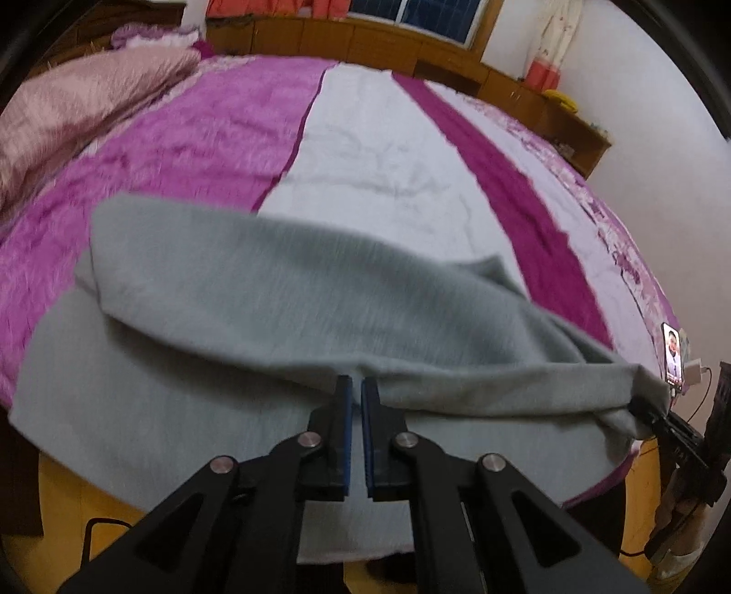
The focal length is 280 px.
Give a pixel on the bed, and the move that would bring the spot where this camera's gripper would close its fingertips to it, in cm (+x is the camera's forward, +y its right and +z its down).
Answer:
(393, 150), offset (25.4, 6.3, -28.7)

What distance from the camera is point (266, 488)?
5.6 centimetres

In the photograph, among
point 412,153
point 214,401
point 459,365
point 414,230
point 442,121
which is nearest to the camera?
point 214,401

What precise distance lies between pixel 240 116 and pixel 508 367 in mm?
540

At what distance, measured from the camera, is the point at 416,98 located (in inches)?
27.18

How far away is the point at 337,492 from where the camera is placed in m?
0.064

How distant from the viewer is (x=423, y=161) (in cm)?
38.1

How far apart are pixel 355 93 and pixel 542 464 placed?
0.816 m

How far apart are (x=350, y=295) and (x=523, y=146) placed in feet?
2.909

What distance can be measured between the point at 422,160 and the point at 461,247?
20.2 centimetres

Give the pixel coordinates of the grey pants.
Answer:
[283,292]

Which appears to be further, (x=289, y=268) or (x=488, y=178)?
(x=488, y=178)

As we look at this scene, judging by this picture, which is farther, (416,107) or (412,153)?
(416,107)

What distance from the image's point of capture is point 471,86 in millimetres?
1677

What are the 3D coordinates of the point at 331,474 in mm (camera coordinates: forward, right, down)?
(66, -6, 44)

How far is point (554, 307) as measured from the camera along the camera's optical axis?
0.857ft

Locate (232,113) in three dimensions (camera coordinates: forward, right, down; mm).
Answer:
(389, -227, -371)

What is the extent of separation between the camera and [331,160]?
0.334m

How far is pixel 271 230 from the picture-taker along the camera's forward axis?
0.198 metres
